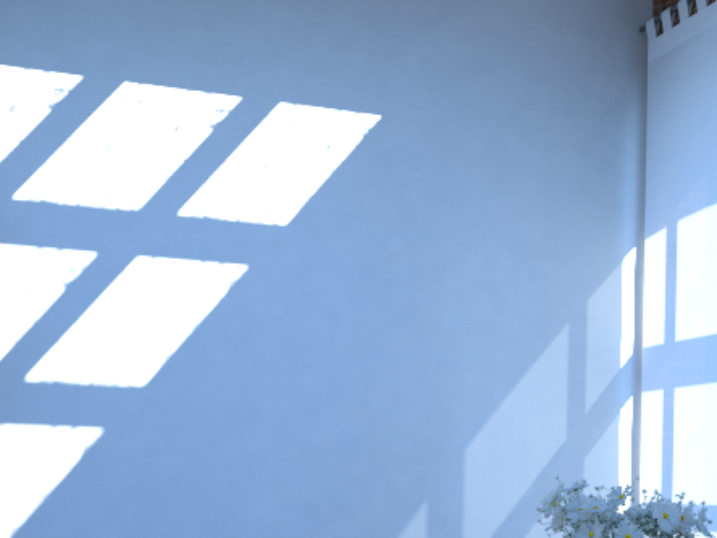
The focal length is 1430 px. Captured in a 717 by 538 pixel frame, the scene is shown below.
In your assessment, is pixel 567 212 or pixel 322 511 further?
pixel 567 212

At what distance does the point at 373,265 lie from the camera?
762 cm

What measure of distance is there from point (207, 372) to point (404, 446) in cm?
109

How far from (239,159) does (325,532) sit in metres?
1.94

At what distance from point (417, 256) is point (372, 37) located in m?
1.17

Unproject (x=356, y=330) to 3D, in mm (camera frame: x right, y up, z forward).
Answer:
(-11, -321, 7540)

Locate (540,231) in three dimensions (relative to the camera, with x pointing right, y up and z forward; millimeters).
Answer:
(1000, 208, 7914)

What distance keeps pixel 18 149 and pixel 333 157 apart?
1.54m

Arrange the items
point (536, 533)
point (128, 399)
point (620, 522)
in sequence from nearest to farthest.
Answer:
point (620, 522) < point (128, 399) < point (536, 533)

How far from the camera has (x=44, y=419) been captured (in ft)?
23.1

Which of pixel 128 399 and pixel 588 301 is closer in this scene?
pixel 128 399

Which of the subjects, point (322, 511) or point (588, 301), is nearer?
point (322, 511)

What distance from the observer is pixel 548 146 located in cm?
800

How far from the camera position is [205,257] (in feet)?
24.2

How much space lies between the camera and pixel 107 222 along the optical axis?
726 centimetres

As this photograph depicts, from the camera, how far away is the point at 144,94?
7411mm

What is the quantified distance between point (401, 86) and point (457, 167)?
20.2 inches

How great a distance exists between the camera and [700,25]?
7.59 m

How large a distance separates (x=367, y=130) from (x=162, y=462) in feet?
6.69

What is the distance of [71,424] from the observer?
7.08 m

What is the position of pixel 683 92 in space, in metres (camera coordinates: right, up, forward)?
(1.74, 0.95, 7.69)

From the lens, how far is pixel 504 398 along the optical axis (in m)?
7.72

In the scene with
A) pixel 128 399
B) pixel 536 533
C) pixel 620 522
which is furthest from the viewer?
pixel 536 533
